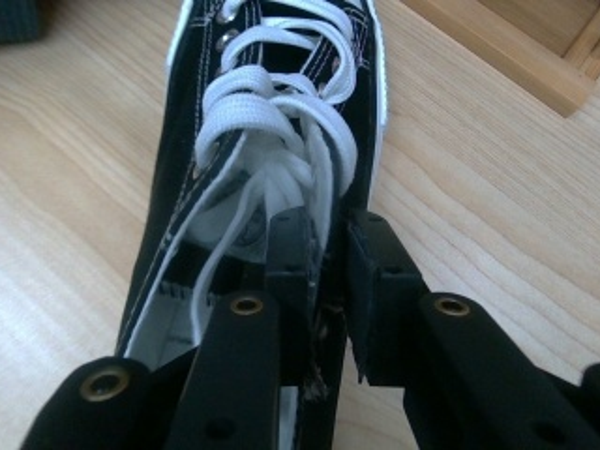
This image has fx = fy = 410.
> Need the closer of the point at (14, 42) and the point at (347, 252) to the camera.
The point at (347, 252)
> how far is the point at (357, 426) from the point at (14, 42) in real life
22.4cm
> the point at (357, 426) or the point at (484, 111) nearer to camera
The point at (357, 426)
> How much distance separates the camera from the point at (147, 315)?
9.7cm
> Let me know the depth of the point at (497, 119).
20.9cm
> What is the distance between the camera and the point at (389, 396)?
15.8cm
